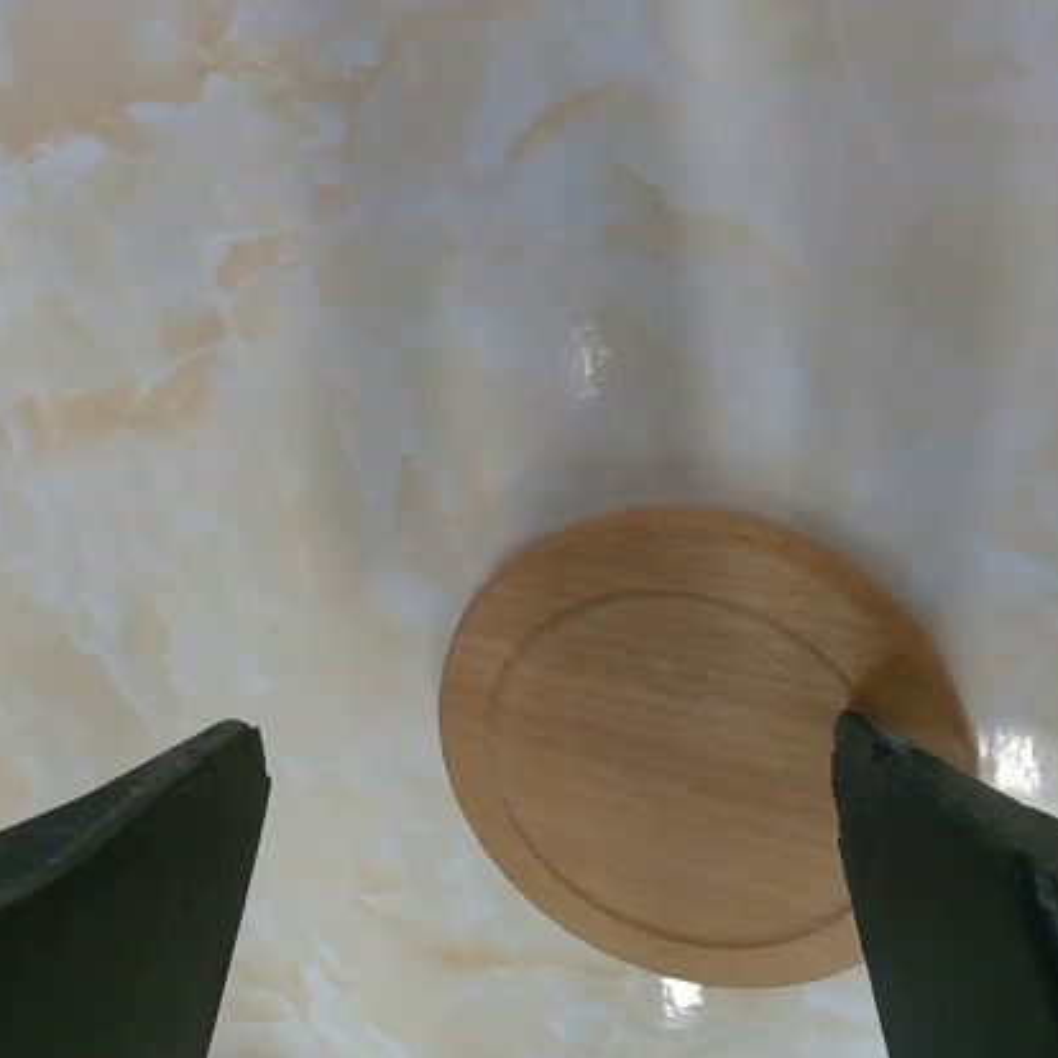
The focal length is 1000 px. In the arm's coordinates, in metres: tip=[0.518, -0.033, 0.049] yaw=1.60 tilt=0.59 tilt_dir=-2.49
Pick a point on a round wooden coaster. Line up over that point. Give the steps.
Round wooden coaster: pixel (652, 670)
Where the gripper would land: (594, 679)
Gap right in the image ≈ 0.010 m
Gap up in the image ≈ 0.004 m
Image right, in the arm's axes = (cos(yaw), sin(yaw)) = (cos(1.60), sin(1.60)) = (-0.029, 1.000)
Image up, in the arm's axes = (-sin(yaw), cos(yaw)) = (-1.000, -0.029)
Move = gap right × image right + gap up × image up = 0.010 × (-0.029, 1.000) + 0.004 × (-1.000, -0.029) = (-0.004, 0.010) m
Goal = tip + move = (0.518, -0.033) + (-0.004, 0.010) = (0.514, -0.023) m
Length of the move = √((-0.004)² + 0.010²) = 0.011 m
Lined up before moving (within 0.02 m)? 0.011 < 0.02, so yes
